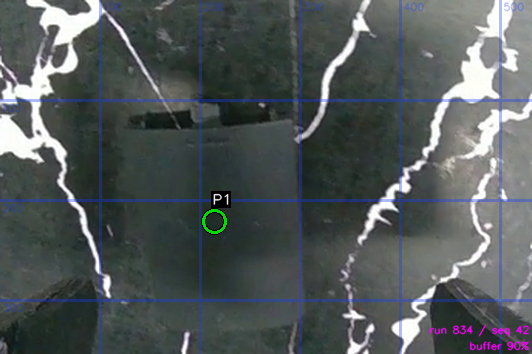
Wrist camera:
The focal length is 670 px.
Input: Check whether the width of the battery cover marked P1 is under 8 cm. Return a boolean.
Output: true
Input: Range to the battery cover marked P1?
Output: 16.5 cm
